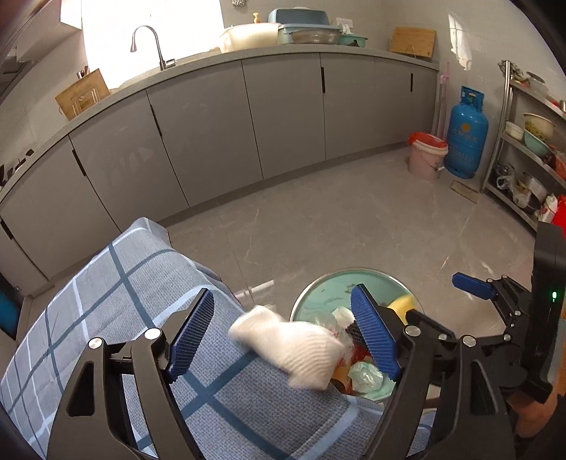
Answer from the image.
how far away is pixel (x=221, y=188) from the camera in this shot
About 43.7 inches.
Please report the distance between the lens and pixel (x=210, y=396).
About 5.9 inches.
Which is farther away in this picture, pixel (x=354, y=171) or pixel (x=382, y=386)?
Pixel (x=354, y=171).
